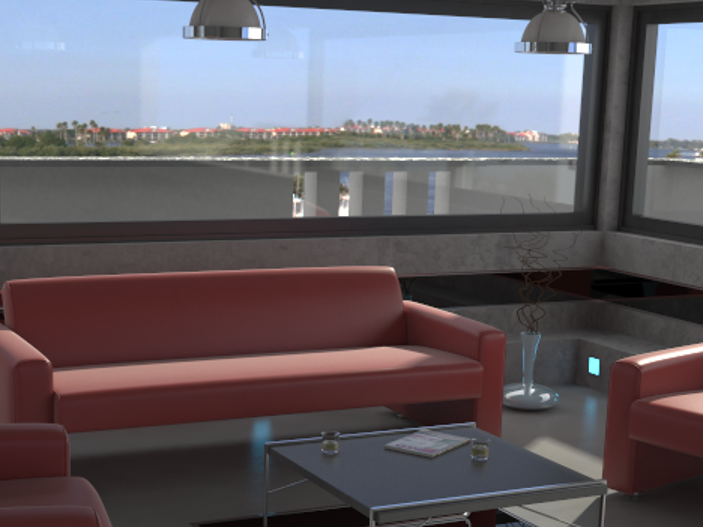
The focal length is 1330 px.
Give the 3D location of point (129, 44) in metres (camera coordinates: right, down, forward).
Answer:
(-1.26, -1.25, 7.67)

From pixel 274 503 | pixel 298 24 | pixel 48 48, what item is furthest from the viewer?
pixel 298 24

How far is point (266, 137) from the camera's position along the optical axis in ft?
26.7

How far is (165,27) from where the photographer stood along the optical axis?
7.76m

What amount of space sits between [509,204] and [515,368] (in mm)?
1132

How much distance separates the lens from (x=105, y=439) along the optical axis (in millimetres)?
7047

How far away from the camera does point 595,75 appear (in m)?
9.12

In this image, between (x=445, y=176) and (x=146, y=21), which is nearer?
(x=146, y=21)

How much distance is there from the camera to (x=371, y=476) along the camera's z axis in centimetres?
506

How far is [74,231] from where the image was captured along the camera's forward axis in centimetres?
760

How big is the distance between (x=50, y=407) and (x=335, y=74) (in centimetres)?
325

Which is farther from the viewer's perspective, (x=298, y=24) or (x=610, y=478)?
(x=298, y=24)

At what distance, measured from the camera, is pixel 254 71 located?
26.4 ft

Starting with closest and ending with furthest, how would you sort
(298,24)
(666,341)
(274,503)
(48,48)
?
1. (274,503)
2. (48,48)
3. (298,24)
4. (666,341)

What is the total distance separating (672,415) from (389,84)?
130 inches

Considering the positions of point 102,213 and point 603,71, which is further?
point 603,71

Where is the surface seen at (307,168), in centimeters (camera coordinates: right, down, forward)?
(-28, -58, 828)

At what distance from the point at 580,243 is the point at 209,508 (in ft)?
13.3

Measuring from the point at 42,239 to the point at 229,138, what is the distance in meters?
1.29

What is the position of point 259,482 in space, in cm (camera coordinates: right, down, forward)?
(-45, 106, 636)

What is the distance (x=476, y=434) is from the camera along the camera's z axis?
5.75 metres

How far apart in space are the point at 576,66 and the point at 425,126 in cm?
121

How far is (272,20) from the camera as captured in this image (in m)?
8.05
